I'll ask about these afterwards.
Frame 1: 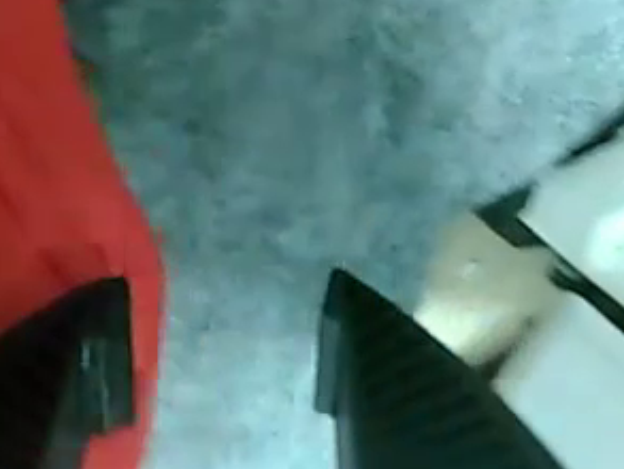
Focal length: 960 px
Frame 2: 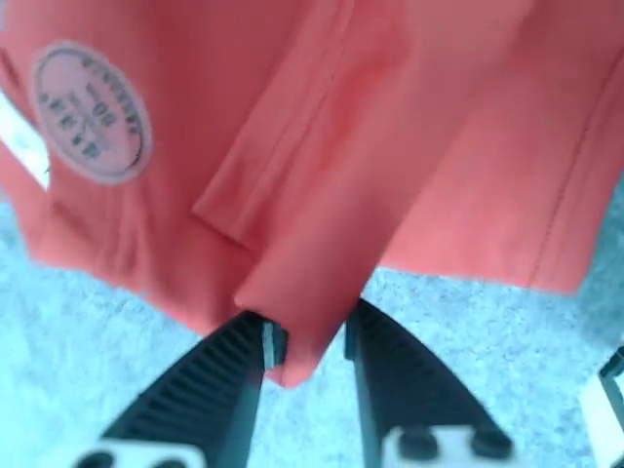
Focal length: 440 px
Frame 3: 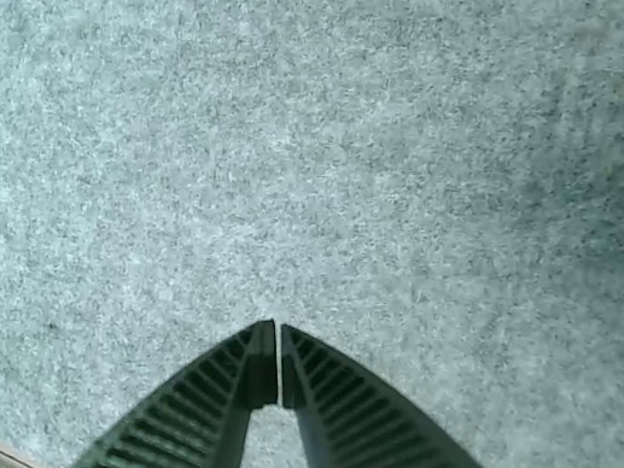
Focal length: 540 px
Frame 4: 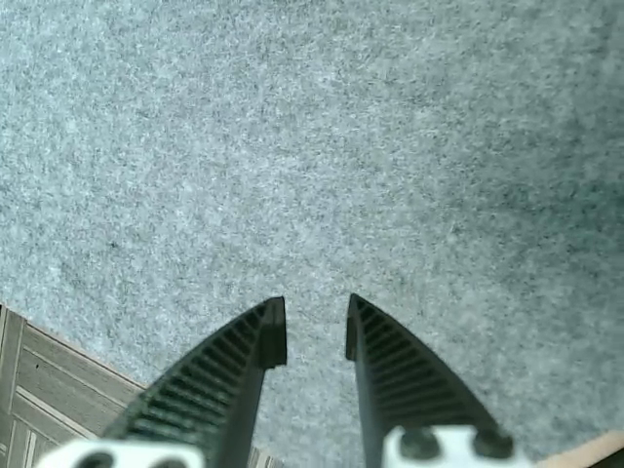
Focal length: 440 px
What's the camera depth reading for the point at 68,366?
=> 1321 mm
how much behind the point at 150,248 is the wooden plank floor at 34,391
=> 1131 mm
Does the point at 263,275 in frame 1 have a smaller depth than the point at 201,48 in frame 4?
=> yep
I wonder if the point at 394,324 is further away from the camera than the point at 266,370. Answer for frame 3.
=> yep
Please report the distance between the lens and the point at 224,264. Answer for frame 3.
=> 259 mm
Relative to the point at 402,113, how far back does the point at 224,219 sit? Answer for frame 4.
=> 40 mm
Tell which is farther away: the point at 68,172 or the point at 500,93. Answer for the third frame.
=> the point at 68,172
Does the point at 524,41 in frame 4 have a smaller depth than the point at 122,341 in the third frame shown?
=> yep
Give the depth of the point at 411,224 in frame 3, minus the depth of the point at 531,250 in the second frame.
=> 61 mm
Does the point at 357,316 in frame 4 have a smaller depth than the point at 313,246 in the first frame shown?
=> yep
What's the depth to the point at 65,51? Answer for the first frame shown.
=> 115 mm
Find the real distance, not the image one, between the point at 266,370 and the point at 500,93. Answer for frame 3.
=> 154 mm
